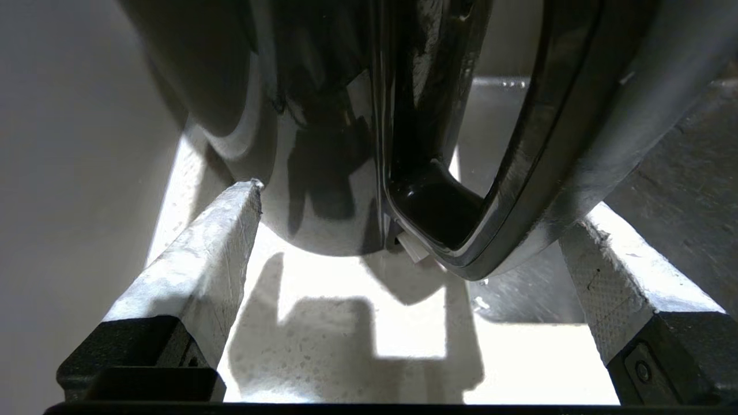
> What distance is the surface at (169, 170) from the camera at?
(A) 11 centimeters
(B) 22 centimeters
(B) 22 centimeters
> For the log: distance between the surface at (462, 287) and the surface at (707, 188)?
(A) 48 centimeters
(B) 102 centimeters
(A) 48 centimeters
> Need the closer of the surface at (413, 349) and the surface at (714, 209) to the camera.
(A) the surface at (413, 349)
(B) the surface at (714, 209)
(A) the surface at (413, 349)
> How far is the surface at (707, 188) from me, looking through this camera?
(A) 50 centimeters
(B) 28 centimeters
(A) 50 centimeters
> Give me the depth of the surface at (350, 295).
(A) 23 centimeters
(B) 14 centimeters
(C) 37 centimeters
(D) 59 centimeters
(A) 23 centimeters
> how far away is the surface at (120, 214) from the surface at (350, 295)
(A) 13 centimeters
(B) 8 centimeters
(A) 13 centimeters
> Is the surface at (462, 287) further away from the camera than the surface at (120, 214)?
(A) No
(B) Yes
(B) Yes
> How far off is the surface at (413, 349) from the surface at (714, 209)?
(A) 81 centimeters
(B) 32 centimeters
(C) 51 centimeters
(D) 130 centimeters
(C) 51 centimeters
